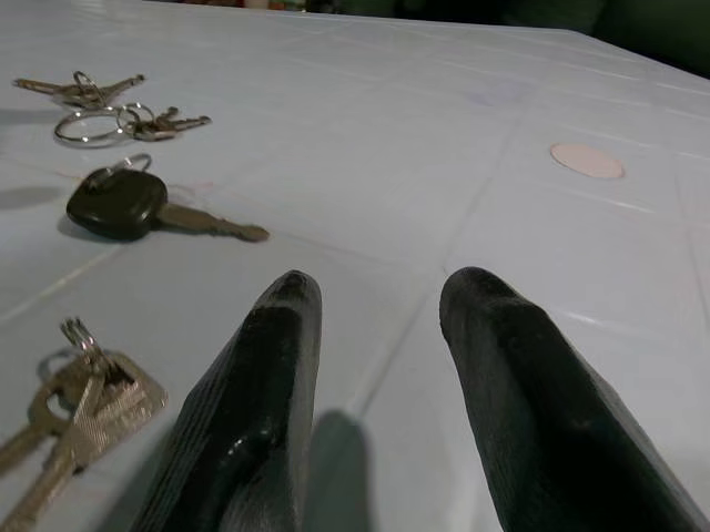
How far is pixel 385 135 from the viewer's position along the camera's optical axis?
0.279 m

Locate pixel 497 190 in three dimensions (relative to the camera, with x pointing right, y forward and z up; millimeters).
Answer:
(80, 248, 38)

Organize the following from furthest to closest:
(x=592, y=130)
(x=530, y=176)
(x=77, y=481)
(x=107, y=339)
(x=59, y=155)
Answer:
(x=592, y=130), (x=530, y=176), (x=59, y=155), (x=107, y=339), (x=77, y=481)

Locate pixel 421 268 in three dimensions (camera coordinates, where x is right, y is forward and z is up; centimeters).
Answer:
(2.8, 18.4, -0.4)

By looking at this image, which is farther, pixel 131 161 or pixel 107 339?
pixel 131 161

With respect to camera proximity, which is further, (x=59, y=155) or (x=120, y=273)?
(x=59, y=155)

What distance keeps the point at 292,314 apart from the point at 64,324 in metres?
0.101

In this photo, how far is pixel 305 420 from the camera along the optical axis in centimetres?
7.6

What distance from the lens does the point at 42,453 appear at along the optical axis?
4.25 inches

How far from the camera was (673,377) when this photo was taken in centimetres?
15.9

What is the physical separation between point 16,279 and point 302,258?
9.7 cm

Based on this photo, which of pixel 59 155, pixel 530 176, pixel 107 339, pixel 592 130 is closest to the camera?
pixel 107 339

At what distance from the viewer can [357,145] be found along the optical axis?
0.263 metres

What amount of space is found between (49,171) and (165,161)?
0.048 meters

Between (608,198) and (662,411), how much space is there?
5.90 inches

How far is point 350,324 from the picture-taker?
15.5 centimetres

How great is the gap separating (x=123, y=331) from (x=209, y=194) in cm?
8.2

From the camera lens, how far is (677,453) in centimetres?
13.5

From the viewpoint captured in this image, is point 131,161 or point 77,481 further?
point 131,161

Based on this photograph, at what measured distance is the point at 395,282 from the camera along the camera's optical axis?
0.577 ft

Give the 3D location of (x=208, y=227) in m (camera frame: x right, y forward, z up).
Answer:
(-0.059, 0.181, 0.012)

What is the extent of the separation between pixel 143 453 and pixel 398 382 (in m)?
0.073

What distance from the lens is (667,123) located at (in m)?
0.390
